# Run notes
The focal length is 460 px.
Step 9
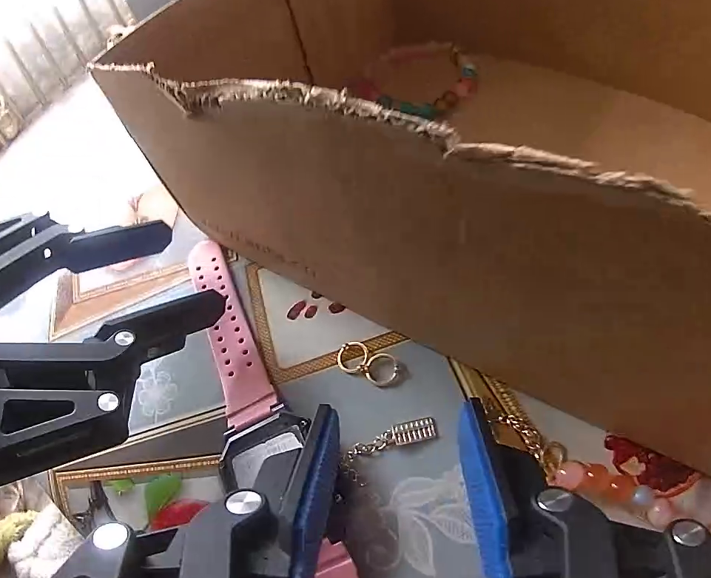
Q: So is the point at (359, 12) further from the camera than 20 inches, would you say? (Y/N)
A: N
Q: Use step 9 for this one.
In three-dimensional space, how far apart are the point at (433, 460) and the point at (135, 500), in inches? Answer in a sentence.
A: I get 4.7 inches.
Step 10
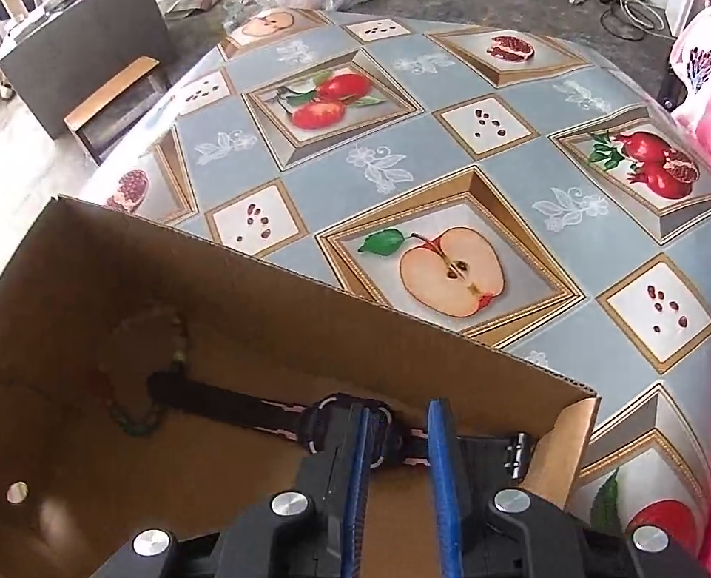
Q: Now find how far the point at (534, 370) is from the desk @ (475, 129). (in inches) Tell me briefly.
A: approx 10.6 inches
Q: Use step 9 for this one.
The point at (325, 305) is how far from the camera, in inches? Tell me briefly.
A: Estimated at 7.4 inches.
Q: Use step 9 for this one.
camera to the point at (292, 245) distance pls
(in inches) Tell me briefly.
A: About 6.3 inches from the camera.
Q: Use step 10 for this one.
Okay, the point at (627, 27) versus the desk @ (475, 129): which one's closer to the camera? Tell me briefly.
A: the desk @ (475, 129)
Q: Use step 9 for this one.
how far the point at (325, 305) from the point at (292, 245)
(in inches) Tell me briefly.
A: Best guess: 1.5 inches.
